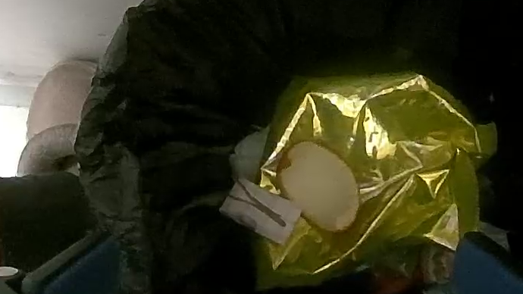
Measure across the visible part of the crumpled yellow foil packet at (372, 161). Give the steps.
Actual size ≈ 10.8 cm
Endpoints: (367, 76), (380, 263)
Size in pixels = √((380 - 367)² + (263 - 76)²) = 187 px
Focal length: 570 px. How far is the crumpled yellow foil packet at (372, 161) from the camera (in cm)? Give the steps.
Distance from the camera = focal length · actual size / size in pixels = 570 · 10.8 / 187 = 32.9 cm
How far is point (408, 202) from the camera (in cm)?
30.4
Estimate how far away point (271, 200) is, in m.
0.31
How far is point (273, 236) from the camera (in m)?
0.31
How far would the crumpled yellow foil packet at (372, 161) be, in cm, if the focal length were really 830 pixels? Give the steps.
Distance from the camera = focal length · actual size / size in pixels = 830 · 10.8 / 187 = 47.9 cm
